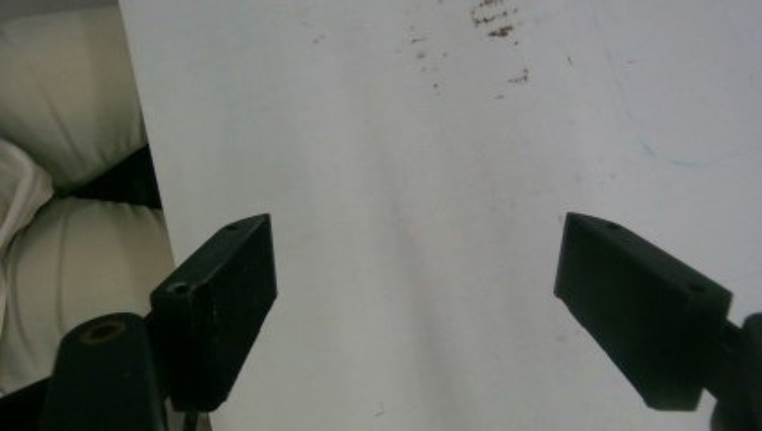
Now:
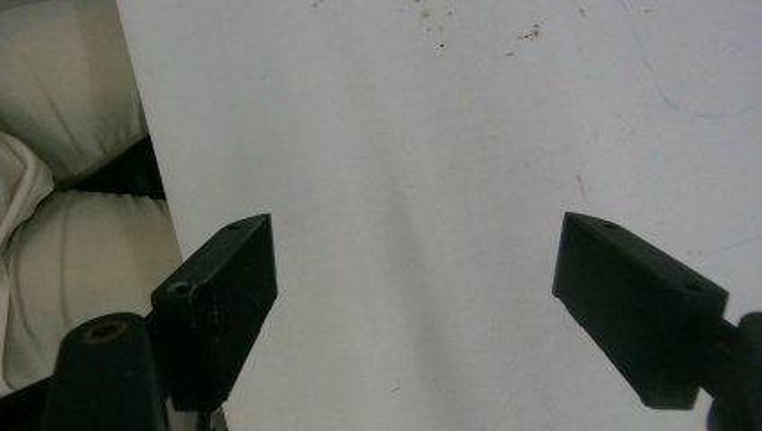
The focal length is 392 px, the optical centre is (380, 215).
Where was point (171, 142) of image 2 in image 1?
[173, 168]
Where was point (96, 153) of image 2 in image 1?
[96, 161]
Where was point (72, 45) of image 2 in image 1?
[78, 57]
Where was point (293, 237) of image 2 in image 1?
[287, 264]
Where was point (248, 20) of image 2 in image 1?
[252, 53]
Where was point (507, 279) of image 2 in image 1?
[489, 312]
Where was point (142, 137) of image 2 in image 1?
[142, 146]
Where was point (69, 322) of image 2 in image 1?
[63, 329]
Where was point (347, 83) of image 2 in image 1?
[344, 118]
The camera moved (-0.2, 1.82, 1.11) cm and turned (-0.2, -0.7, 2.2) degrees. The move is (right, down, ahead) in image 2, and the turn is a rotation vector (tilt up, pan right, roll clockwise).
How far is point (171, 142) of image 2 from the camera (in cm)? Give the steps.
Same point in image 1: (173, 168)
Lens distortion: small
Corrected for the turn = (173, 168) rotated by (0.2, 0.7, -2.2) degrees = (177, 175)
Parallax in y = 175 - 142 = 33 px
Pixels from centre = 175 - 215 = -40 px
Depth = (focal length * move down - pixels from centre * move ahead) / parallax = (392 * 1.82 - (-40) * 1.11) / 33 = (713.44 - (-44.4)) / 33 = 757.84 / 33 = 23.0 cm
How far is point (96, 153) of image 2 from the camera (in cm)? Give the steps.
Same point in image 1: (96, 161)
Lens distortion: small
Corrected for the turn = (96, 161) rotated by (0.2, 0.7, -2.2) degrees = (101, 171)
Parallax in y = 171 - 153 = 18 px
Pixels from centre = 171 - 215 = -44 px
Depth = (focal length * move down - pixels from centre * move ahead) / parallax = (392 * 1.82 - (-44) * 1.11) / 18 = (713.44 - (-48.84)) / 18 = 762.28 / 18 = 42.3 cm
